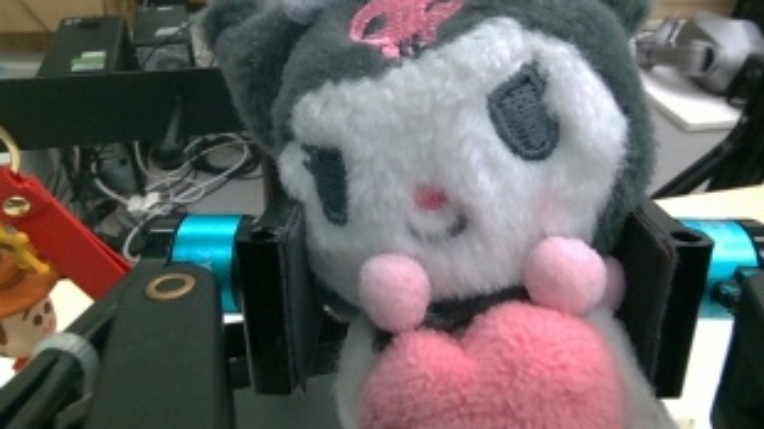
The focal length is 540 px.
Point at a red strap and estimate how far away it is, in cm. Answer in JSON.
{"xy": [82, 260], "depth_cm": 19.7}
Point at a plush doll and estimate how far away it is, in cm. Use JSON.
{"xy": [434, 80], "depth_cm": 7.5}
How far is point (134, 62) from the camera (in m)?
1.401
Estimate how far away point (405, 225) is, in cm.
7.7
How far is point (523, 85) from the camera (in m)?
0.075
